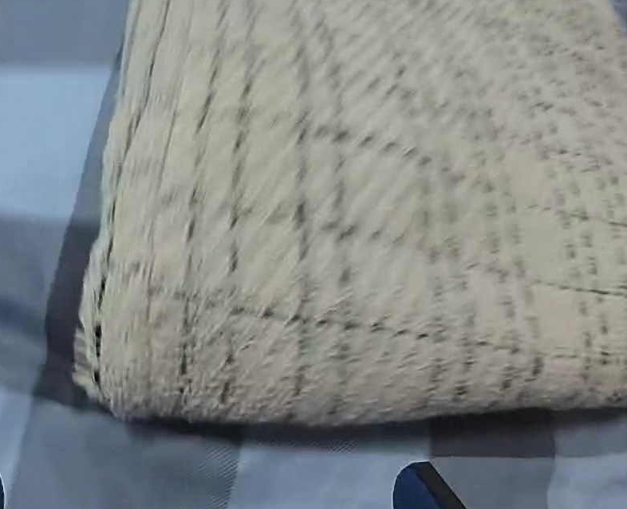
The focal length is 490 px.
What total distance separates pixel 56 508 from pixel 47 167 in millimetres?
132

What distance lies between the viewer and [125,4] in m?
0.215

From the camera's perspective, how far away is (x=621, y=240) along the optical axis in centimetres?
18.7

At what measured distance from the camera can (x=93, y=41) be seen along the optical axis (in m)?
0.202

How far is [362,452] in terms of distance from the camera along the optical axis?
17.6cm

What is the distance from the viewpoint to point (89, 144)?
18.3 centimetres

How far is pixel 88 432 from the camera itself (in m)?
0.146

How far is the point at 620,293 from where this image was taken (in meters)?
0.176

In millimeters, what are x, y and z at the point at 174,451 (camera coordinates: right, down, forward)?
(-46, 67, 153)

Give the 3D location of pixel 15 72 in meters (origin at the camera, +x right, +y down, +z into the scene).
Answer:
(-0.129, -0.089, 0.184)

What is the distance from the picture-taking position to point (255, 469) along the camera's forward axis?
160 millimetres

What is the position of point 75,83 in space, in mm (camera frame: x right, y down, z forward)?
(-101, -80, 191)

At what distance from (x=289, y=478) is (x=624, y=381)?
5.52 inches

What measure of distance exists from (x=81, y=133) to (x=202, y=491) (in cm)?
15.0

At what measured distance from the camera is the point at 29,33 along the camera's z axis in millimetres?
194
